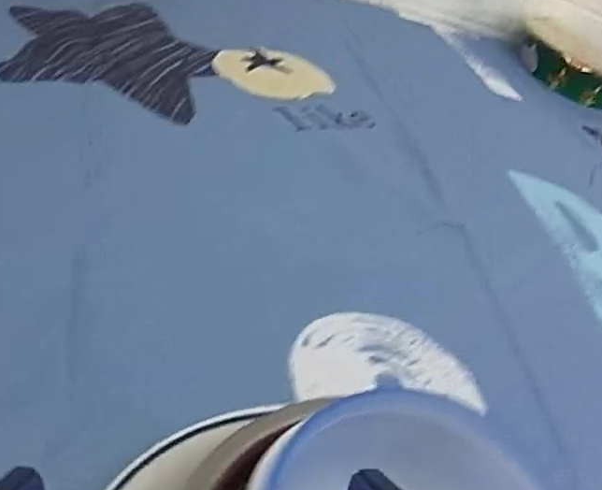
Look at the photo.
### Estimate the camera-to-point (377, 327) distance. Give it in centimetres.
36.5 cm

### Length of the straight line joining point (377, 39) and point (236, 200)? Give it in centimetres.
39.4 cm

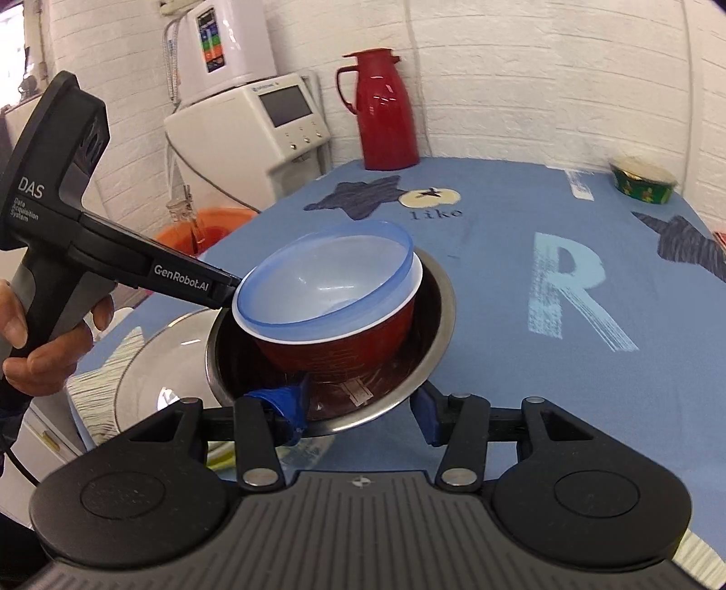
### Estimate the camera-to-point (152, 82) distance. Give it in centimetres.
80.1 cm

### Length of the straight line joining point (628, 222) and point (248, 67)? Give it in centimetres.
87.6 cm

